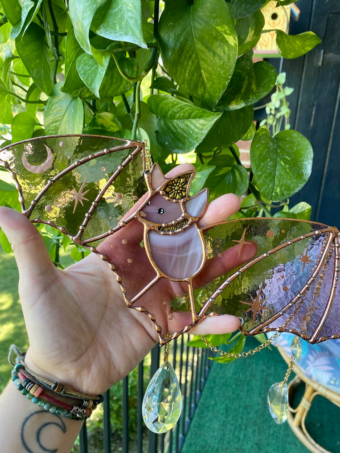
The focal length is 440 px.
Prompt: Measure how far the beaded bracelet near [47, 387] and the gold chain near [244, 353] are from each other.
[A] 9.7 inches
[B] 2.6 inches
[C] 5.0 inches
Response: [C]

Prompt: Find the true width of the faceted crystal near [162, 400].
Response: 1.0 inches.

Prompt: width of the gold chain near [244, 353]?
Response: 0.1 inches.

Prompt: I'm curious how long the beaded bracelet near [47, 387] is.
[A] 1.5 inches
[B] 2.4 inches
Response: [B]

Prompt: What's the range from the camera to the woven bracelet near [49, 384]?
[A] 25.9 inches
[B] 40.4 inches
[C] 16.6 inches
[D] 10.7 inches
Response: [D]

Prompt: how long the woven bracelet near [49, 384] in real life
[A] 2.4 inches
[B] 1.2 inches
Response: [A]

